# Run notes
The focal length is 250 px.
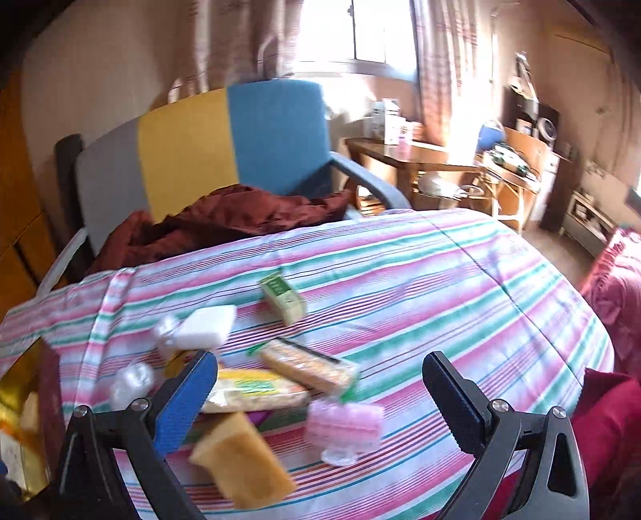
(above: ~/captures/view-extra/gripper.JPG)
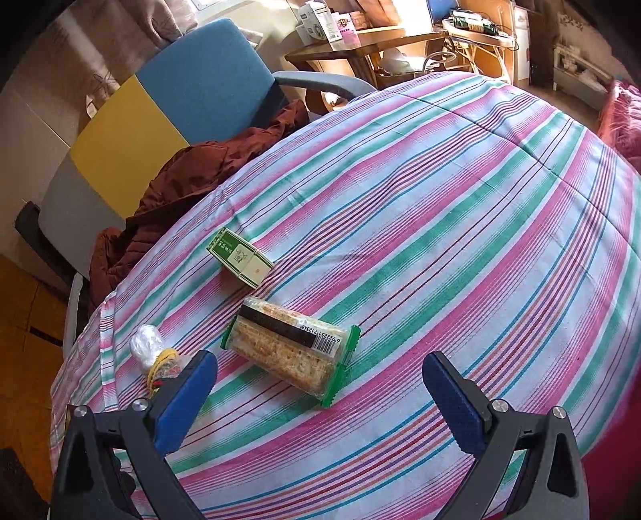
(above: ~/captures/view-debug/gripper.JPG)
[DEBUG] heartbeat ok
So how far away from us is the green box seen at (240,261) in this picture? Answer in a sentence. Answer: The distance from the camera to the green box seen at (240,261) is 8.4 in.
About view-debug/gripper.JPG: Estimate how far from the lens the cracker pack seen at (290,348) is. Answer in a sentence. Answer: The cracker pack seen at (290,348) is at a depth of 6.8 in.
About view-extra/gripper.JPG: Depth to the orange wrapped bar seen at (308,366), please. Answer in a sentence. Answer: The camera is separated from the orange wrapped bar seen at (308,366) by 8.8 in.
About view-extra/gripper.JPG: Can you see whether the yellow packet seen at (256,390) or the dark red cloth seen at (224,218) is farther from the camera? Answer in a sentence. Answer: Between the yellow packet seen at (256,390) and the dark red cloth seen at (224,218), the object deeper in the scene is the dark red cloth.
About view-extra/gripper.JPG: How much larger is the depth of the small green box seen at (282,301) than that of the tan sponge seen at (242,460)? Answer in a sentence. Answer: The additional distance from the camera to the small green box seen at (282,301), beyond the tan sponge seen at (242,460), is 6.5 in.
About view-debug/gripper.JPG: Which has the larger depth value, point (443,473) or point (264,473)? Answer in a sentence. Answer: Between point (264,473) and point (443,473), the one that lies farther from the camera is point (264,473).
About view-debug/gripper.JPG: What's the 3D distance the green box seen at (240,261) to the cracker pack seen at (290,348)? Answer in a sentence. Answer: Taking depth into account, the green box seen at (240,261) and the cracker pack seen at (290,348) are 3.6 in apart.
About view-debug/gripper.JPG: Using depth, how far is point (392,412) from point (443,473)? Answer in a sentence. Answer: The distance from point (392,412) to point (443,473) is 2.4 in.
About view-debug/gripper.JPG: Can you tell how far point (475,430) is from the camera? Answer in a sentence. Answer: Point (475,430) lies at roughly 2.3 in from the camera.
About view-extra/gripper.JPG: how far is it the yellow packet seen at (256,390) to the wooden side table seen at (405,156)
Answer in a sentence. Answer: The estimated distance from the wooden side table seen at (405,156) to the yellow packet seen at (256,390) is 38.7 in.
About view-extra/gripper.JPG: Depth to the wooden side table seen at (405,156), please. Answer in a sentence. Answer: The range from the camera to the wooden side table seen at (405,156) is 34.0 in.
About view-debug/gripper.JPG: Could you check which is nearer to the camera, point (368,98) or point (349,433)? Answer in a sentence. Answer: Looking at point (368,98) and point (349,433), the camera sits closer to point (349,433).
